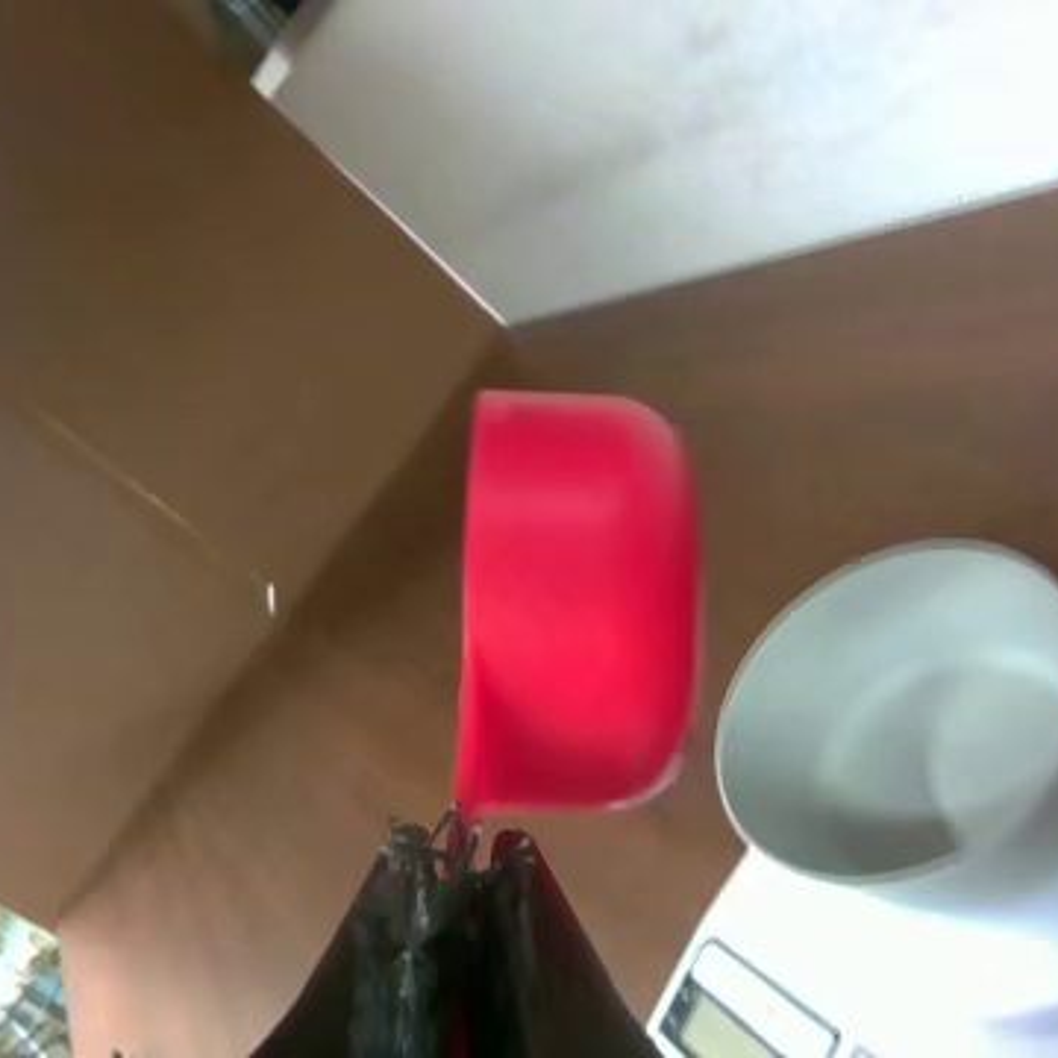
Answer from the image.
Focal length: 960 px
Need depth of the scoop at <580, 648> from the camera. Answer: 93 millimeters
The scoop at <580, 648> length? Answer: 44 millimeters
